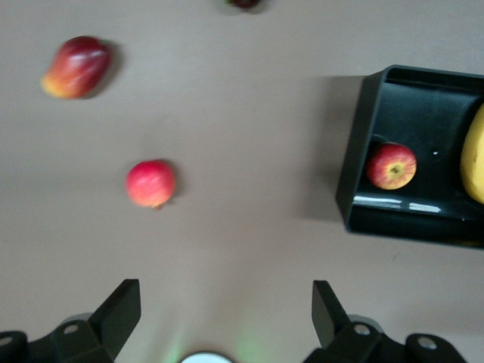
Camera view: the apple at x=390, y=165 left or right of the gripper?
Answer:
right
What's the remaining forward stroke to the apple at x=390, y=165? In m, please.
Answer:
0.289
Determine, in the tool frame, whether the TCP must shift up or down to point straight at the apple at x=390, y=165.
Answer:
up
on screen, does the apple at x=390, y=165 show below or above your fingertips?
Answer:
above
